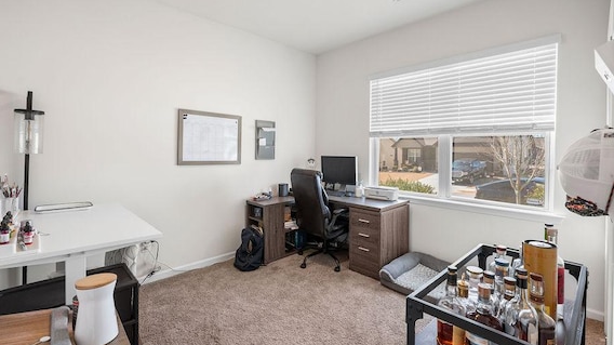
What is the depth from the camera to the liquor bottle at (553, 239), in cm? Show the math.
Edges: (548, 223), (563, 318)
True size across the line of sight: about 34.0 cm
Size in pixels = sqrt((563 - 548)^2 + (318 - 223)^2) = 96 px
Focal length: about 280 px
Depth = focal length * true size / size in pixels = 280 * 34.0 / 96 = 99.2 cm
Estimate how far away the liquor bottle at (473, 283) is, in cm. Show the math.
Edges: (476, 266), (468, 302)
True size across the line of sight: about 13.5 cm
Size in pixels = sqrt((476 - 468)^2 + (302 - 266)^2) = 37 px
Depth = focal length * true size / size in pixels = 280 * 13.5 / 37 = 102.2 cm
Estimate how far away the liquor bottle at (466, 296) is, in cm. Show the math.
Edges: (465, 271), (467, 316)
True size across the line of sight: about 15.3 cm
Size in pixels = sqrt((467 - 465)^2 + (316 - 271)^2) = 45 px
Depth = focal length * true size / size in pixels = 280 * 15.3 / 45 = 95.2 cm
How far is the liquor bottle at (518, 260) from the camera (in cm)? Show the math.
Edges: (523, 244), (508, 275)
True size across the line of sight: about 13.1 cm
Size in pixels = sqrt((523 - 508)^2 + (275 - 244)^2) = 34 px
Depth = focal length * true size / size in pixels = 280 * 13.1 / 34 = 107.9 cm
